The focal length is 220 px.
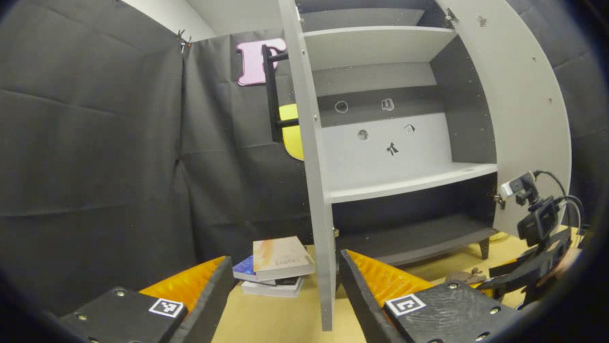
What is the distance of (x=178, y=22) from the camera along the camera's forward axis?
1385 mm

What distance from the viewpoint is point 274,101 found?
0.839ft

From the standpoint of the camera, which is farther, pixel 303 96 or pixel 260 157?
pixel 260 157

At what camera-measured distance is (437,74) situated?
65.8 centimetres

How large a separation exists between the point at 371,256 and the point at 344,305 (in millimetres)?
171

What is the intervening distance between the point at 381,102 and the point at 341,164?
11.76 inches

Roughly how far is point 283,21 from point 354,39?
1.383 feet

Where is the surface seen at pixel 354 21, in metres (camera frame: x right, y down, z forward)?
(0.207, -0.616, 0.617)

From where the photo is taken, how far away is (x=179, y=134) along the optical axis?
1.000 metres

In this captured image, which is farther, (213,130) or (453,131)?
(213,130)

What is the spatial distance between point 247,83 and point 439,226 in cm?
114.2

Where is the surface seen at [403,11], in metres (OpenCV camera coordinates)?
(0.392, -0.633, 0.528)

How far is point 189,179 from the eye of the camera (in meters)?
1.018

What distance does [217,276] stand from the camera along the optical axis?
0.119m

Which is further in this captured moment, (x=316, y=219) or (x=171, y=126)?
(x=171, y=126)

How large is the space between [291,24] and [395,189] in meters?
0.428

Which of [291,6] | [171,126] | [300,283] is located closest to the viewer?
[291,6]

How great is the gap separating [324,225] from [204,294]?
0.154 meters

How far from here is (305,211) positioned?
106.5cm

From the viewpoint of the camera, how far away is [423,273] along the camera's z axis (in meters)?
0.530

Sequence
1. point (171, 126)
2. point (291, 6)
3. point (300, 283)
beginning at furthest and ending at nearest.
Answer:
point (171, 126) → point (300, 283) → point (291, 6)

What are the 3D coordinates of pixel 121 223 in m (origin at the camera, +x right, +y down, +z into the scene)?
(-0.697, 0.262, 0.613)

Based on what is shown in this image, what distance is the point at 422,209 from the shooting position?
739 mm
